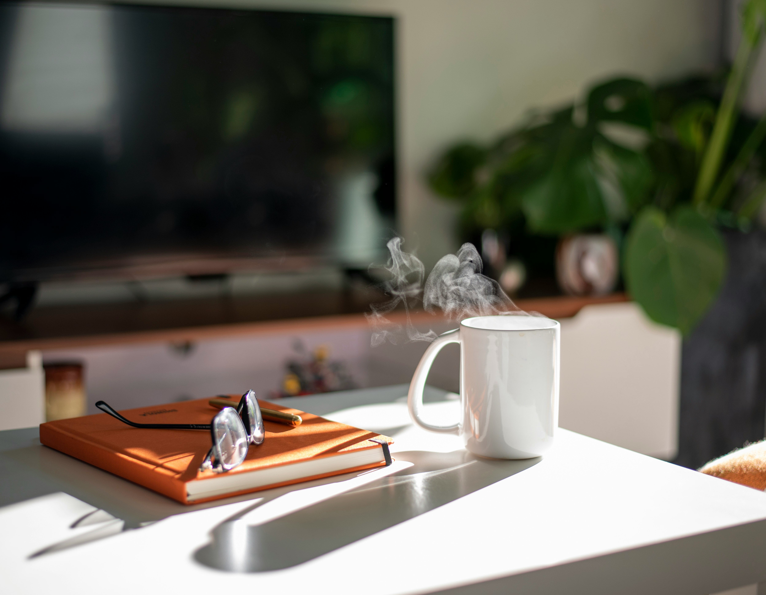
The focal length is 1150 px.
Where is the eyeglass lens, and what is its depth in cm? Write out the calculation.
Pixel: (230, 438)
Opposite edges: (226, 407), (233, 468)
Size in pixels = √((233 - 226)² + (468 - 407)²) = 61 px
Actual size ≈ 4.3 cm
Distance from the camera = focal length · actual size / size in pixels = 1150 · 4.3 / 61 = 81.1 cm
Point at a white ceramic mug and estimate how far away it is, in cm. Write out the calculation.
Pixel: (501, 384)
Opposite edges: (498, 458), (502, 315)
Size in pixels = √((502 - 498)² + (458 - 315)²) = 143 px
Actual size ≈ 11.0 cm
Distance from the camera = focal length · actual size / size in pixels = 1150 · 11.0 / 143 = 88.5 cm
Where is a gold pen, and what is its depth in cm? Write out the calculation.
Pixel: (263, 412)
Opposite edges: (207, 401), (302, 422)
Size in pixels = √((302 - 207)² + (422 - 401)²) = 97 px
Actual size ≈ 7.9 cm
Distance from the camera = focal length · actual size / size in pixels = 1150 · 7.9 / 97 = 93.7 cm
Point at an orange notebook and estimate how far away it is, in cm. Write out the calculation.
Pixel: (190, 450)
Opposite edges: (40, 441), (389, 456)
Size in pixels = √((389 - 40)² + (456 - 441)²) = 349 px
Actual size ≈ 26.2 cm
Distance from the camera = focal length · actual size / size in pixels = 1150 · 26.2 / 349 = 86.3 cm
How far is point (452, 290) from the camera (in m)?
1.010
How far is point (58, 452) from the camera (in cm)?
93.3
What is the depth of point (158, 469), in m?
0.816
